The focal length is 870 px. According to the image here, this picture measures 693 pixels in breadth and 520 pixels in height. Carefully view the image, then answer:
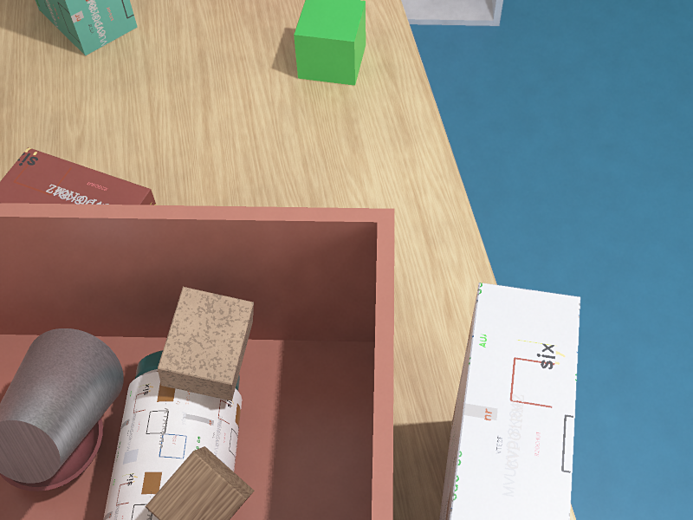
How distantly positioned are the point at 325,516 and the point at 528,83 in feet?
4.662

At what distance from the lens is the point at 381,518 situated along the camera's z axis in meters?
0.466

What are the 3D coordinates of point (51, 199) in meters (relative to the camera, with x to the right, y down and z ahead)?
(-0.240, -0.049, 0.707)

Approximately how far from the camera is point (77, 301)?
675mm

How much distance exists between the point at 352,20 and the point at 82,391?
0.450 meters

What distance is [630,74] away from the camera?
188.0 cm

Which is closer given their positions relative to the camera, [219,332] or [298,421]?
[219,332]

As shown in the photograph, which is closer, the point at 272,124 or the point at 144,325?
the point at 144,325

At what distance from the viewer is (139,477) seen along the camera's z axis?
57.0cm

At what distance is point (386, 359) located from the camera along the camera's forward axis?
0.518m

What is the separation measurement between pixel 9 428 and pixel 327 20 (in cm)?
49.0

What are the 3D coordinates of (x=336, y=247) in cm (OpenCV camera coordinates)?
(-0.7, -0.9, 60.1)

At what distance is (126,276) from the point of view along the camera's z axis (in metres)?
0.643

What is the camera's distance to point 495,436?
0.455m

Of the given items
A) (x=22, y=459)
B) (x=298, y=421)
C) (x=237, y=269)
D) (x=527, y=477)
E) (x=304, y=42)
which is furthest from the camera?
(x=304, y=42)

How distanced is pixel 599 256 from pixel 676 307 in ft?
0.534

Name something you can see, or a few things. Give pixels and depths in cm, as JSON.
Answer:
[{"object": "cup", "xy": [55, 402], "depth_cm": 57.3}, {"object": "box", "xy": [206, 343], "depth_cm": 58.4}]

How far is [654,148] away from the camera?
5.783 ft
